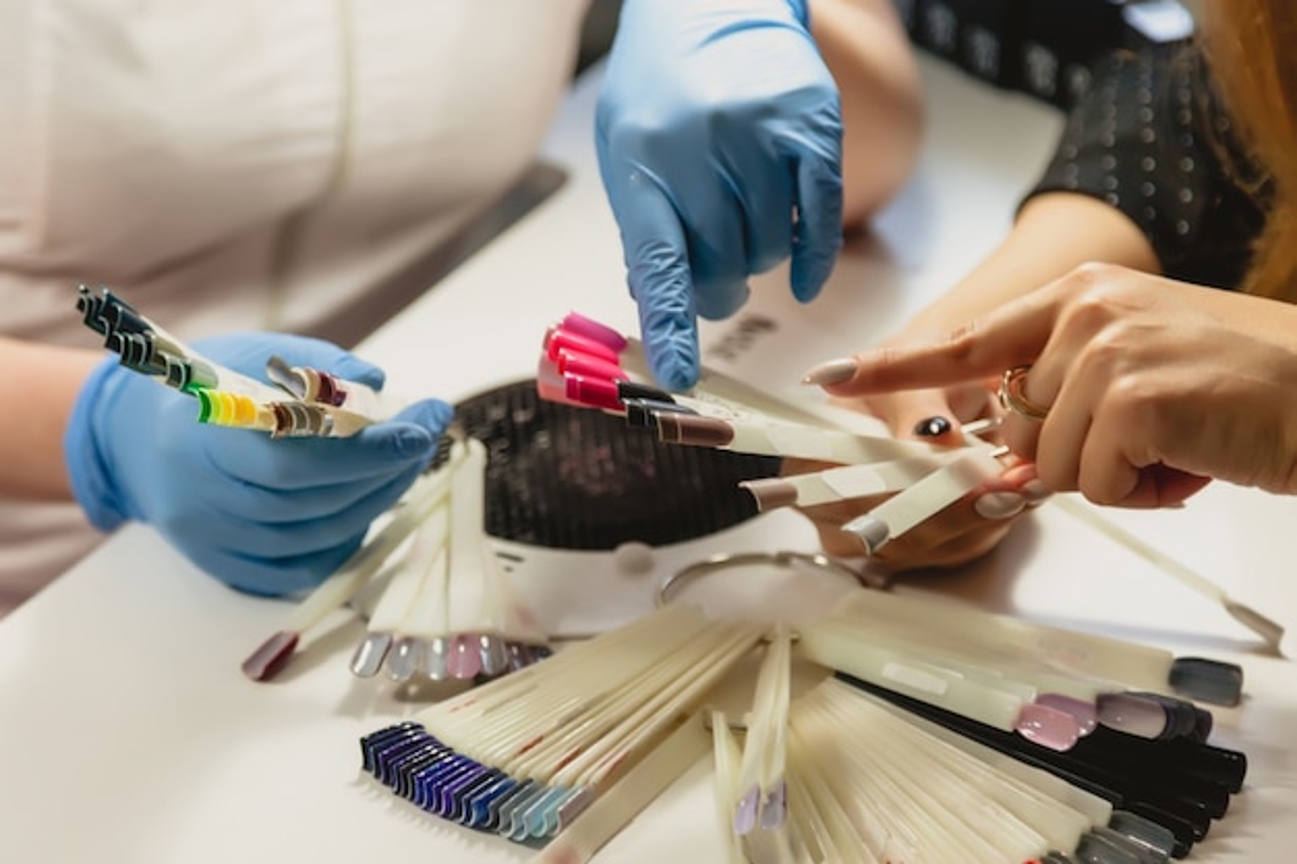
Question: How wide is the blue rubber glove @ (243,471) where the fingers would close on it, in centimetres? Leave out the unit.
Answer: 9.3

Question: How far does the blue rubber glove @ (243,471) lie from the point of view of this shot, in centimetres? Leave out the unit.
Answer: 73.7

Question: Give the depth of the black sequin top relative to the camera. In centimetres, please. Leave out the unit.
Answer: 89.8

